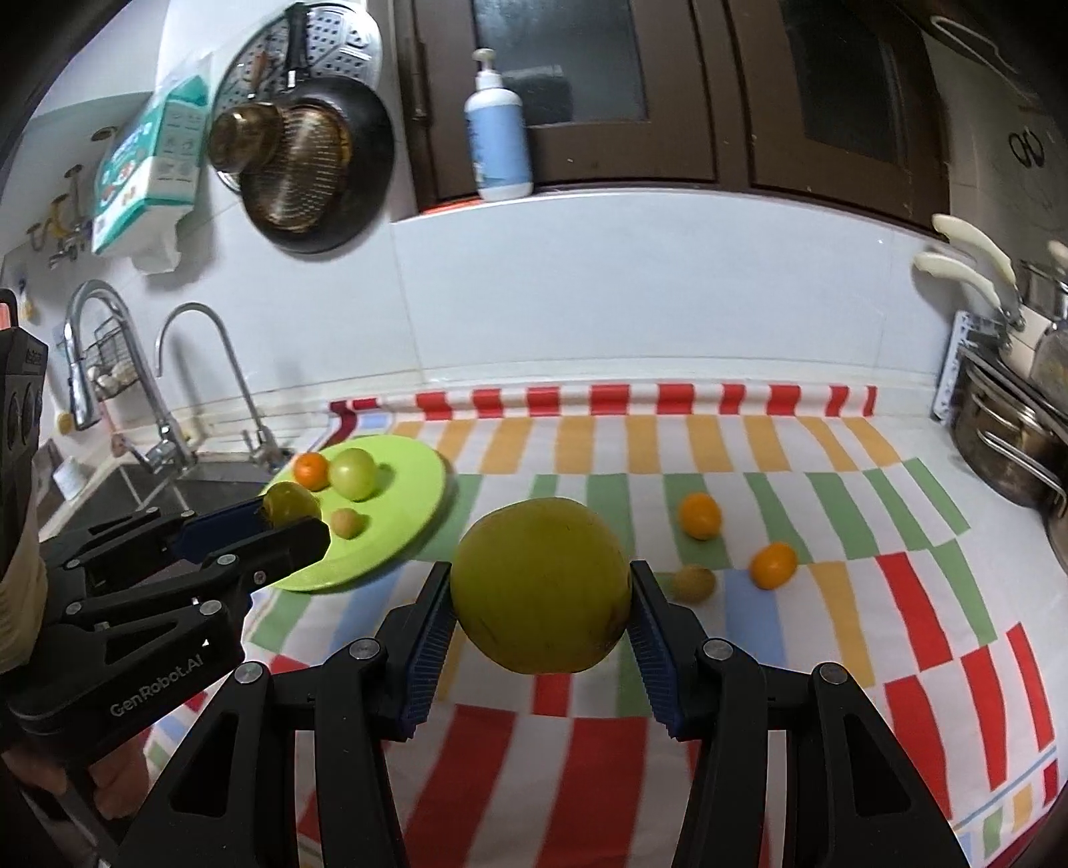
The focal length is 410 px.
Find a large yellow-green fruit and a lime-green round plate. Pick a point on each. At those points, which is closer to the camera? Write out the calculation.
Large yellow-green fruit: at (539, 579), depth: about 9.1 cm
Lime-green round plate: at (402, 507), depth: about 35.4 cm
Comparison: 9.1 < 35.4
Closer: large yellow-green fruit
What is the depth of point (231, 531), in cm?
13.7
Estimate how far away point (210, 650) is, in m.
0.071
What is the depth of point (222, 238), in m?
0.391
